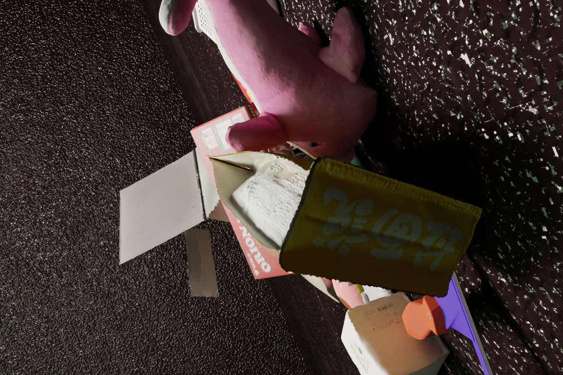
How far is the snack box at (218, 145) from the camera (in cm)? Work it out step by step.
Opposite edges: (221, 115), (285, 275)
Actual span ≈ 24.0 cm
Apparent span = sqrt((285 - 221)^2 + (275 - 115)^2) = 172 px
Focal length ≈ 490 px
Depth = focal length * actual span / apparent span = 490 * 24.0 / 172 = 68.4 cm
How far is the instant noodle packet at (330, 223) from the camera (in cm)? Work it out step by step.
Opposite edges: (215, 185), (474, 228)
Actual span ≈ 23.6 cm
Apparent span = sqrt((474 - 215)^2 + (228 - 185)^2) = 263 px
Depth = focal length * actual span / apparent span = 490 * 23.6 / 263 = 44.0 cm
